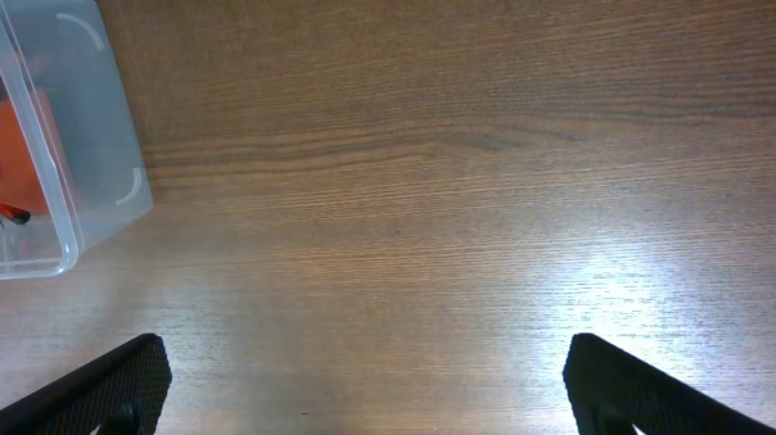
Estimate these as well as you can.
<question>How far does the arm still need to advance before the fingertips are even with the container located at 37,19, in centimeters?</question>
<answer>19.3</answer>
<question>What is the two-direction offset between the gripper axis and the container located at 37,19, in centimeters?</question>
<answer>19.2 left / 6.8 up</answer>
